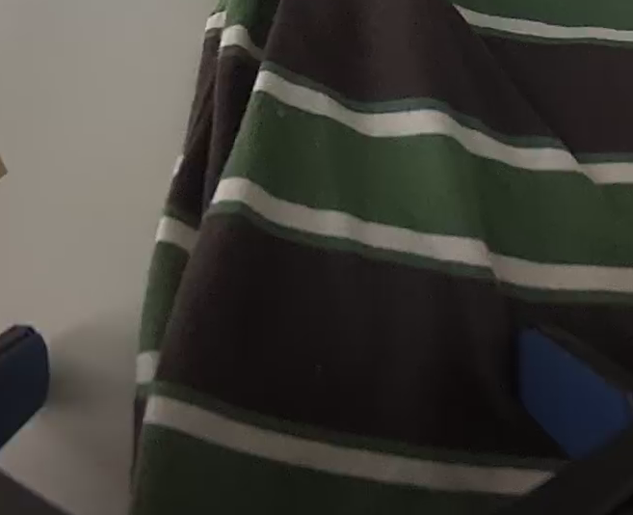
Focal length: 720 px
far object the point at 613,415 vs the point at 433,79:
The point at 433,79
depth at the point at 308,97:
164 millimetres
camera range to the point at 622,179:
164 millimetres
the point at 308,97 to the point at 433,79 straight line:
30 millimetres
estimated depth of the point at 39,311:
161 millimetres
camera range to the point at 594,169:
164 millimetres
